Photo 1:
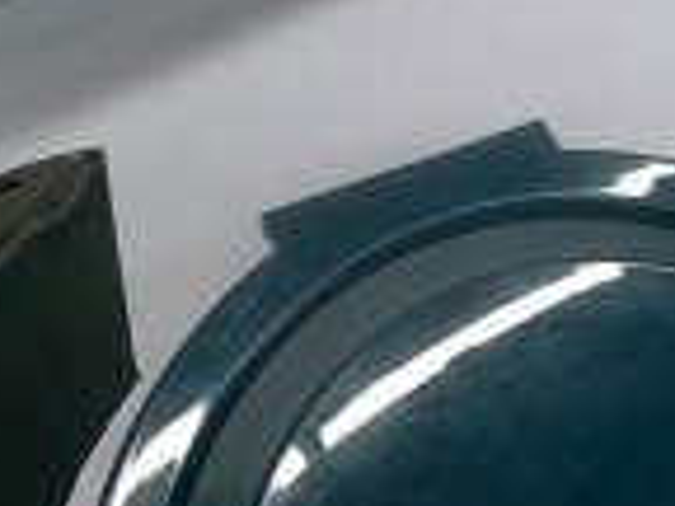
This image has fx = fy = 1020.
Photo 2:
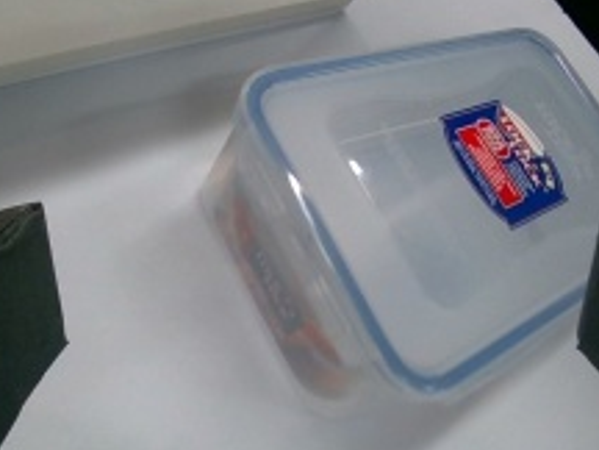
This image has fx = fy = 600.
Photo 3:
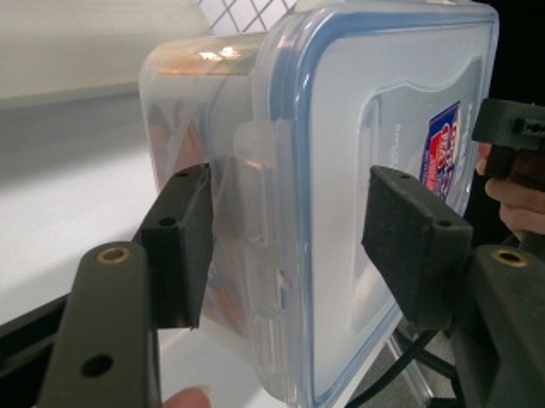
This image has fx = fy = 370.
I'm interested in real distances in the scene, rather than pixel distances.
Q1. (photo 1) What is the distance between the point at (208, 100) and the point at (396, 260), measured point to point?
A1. Looks like 11 centimetres.

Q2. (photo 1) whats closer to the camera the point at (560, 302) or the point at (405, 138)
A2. Looks like the point at (560, 302).

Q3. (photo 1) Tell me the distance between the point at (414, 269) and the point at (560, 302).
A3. Approximately 2 centimetres.

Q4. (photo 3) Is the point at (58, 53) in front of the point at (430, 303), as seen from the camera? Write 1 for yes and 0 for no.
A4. 0

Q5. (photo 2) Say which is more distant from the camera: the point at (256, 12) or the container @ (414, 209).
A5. The farther one is the point at (256, 12).

